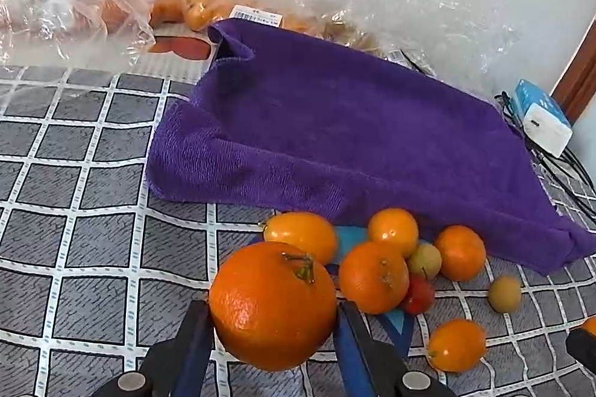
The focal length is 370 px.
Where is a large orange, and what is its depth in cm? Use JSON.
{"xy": [270, 297], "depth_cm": 10.3}
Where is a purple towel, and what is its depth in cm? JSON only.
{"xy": [293, 120], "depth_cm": 29.5}
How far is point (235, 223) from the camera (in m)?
0.22
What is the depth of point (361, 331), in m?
0.10
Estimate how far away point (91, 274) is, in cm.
16.9
